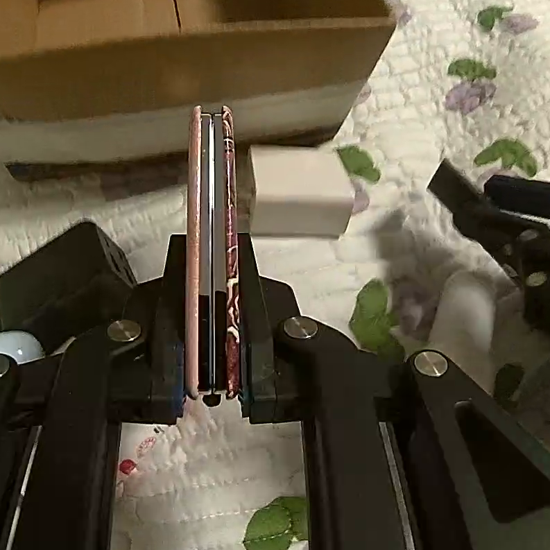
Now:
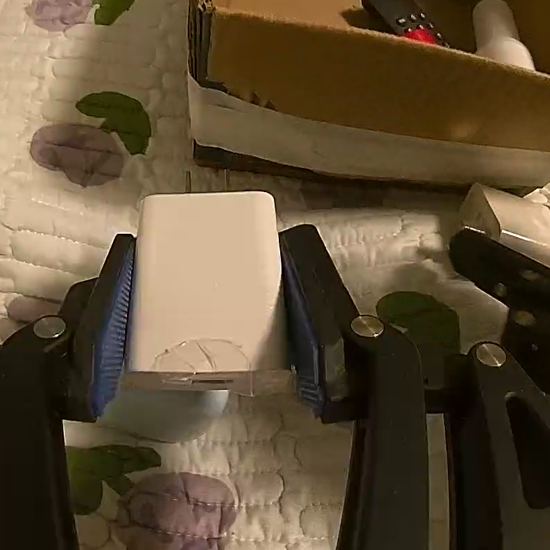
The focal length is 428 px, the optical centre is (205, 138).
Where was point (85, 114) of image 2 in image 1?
out of view
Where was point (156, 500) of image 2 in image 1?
hidden
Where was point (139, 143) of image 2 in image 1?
out of view
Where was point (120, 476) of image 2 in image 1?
out of view
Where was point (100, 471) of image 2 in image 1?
out of view
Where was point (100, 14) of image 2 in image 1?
out of view
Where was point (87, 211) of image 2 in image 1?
out of view
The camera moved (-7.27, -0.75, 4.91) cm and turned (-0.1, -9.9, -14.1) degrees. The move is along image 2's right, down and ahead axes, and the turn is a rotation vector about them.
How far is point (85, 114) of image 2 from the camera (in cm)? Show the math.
In image 1: out of view, so can't triangulate
Estimated depth ≈ 22.4 cm
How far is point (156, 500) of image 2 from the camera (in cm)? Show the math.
In image 1: hidden, so can't triangulate
Estimated depth ≈ 10.9 cm
